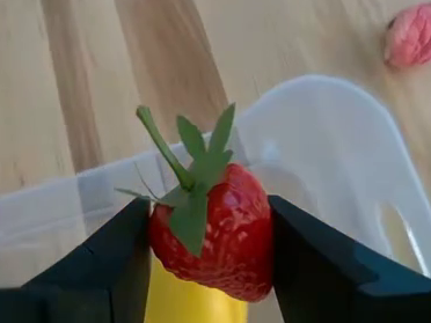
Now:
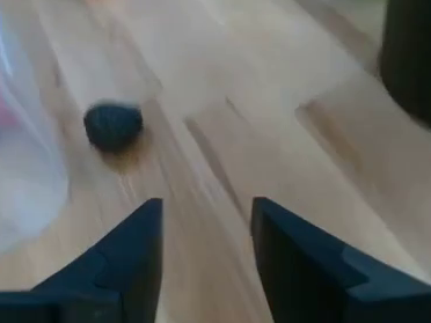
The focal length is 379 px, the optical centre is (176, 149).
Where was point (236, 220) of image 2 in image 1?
out of view
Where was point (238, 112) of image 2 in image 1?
out of view
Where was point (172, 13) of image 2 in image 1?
out of view
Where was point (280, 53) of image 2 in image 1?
out of view
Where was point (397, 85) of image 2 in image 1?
out of view
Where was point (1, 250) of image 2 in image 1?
out of view
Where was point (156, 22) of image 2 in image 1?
out of view
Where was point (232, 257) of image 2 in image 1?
out of view
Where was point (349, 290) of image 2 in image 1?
on the gripper
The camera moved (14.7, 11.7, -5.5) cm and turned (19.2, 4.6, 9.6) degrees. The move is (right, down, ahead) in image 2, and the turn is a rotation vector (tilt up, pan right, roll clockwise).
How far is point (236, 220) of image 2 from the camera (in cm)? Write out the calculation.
Same point in image 1: out of view, so can't triangulate
Estimated depth ≈ 16.0 cm
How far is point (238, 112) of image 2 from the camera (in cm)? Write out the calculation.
Same point in image 1: out of view, so can't triangulate
Estimated depth ≈ 18.6 cm
